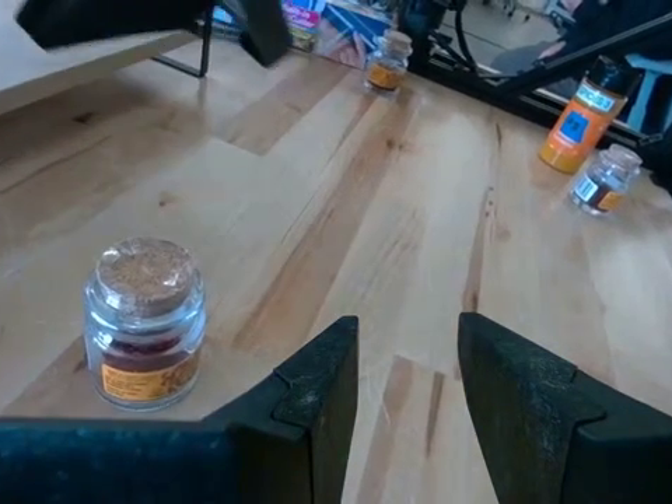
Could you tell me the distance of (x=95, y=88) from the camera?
1.143 feet

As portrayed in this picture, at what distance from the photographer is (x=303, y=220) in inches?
11.62

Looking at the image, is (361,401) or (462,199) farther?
(462,199)

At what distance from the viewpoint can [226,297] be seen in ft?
0.761

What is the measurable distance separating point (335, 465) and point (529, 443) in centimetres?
3.1

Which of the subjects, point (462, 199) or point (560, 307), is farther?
point (462, 199)

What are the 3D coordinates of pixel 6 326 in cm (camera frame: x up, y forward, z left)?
(-3.1, 19.1, 13.4)

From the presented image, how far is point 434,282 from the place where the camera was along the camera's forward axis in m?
0.283

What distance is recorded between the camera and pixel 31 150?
0.909 feet

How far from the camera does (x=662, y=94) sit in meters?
0.558

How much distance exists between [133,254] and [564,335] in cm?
25.0

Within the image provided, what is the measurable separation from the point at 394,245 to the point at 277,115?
17.3 centimetres

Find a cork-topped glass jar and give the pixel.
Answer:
[144, 322]

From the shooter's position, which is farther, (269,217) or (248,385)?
(269,217)

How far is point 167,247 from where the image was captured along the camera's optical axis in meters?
0.164

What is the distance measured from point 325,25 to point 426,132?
0.585 ft

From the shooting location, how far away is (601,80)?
42.4 centimetres

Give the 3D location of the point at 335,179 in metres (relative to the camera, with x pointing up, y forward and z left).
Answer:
(0.054, 0.342, 0.000)
